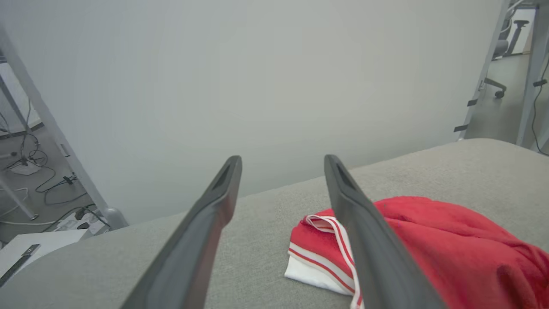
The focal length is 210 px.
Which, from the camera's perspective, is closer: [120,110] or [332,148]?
[120,110]

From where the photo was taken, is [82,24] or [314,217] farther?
[82,24]

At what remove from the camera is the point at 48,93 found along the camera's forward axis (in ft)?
1.400

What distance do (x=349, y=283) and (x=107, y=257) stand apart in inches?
13.62

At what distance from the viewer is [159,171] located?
563 mm

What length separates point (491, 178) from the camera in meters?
0.377

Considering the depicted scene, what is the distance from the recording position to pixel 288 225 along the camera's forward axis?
32.2 cm

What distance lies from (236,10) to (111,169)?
49.9 centimetres

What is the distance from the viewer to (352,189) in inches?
3.18

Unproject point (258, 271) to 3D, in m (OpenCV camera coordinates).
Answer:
(-0.020, 0.156, 0.261)

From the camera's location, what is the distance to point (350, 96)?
0.577 m

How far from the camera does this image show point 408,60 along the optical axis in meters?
0.564

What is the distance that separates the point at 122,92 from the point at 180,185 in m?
0.280

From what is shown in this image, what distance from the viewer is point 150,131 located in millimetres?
509

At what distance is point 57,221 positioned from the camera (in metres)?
0.895

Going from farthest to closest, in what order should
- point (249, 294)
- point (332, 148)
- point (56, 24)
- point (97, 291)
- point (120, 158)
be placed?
1. point (332, 148)
2. point (120, 158)
3. point (56, 24)
4. point (97, 291)
5. point (249, 294)

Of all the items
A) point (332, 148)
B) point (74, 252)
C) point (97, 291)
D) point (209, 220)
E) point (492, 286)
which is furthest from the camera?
point (332, 148)

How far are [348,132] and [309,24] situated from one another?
0.318m

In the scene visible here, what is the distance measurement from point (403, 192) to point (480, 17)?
588 millimetres

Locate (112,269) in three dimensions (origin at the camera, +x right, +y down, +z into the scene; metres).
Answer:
(-0.230, 0.173, 0.285)

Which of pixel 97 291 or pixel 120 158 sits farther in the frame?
pixel 120 158

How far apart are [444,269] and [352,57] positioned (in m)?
0.484

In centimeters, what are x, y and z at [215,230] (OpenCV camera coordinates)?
(-2.1, 2.9, 7.3)
